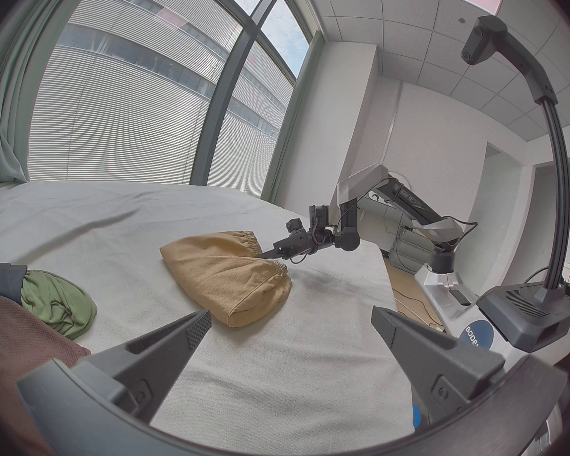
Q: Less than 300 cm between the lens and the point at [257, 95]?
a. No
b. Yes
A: b
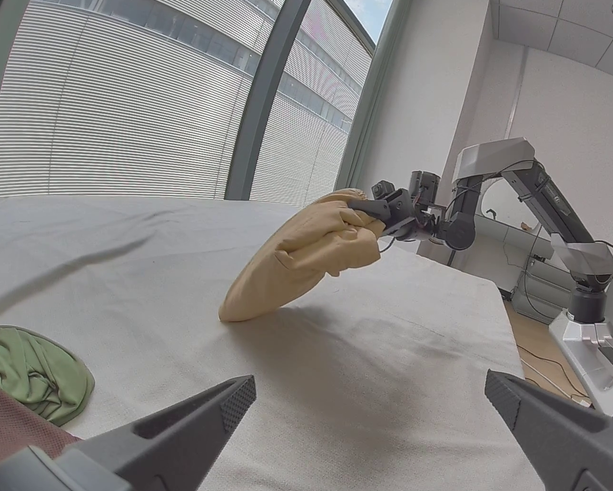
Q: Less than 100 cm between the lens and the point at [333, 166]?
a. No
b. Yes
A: a
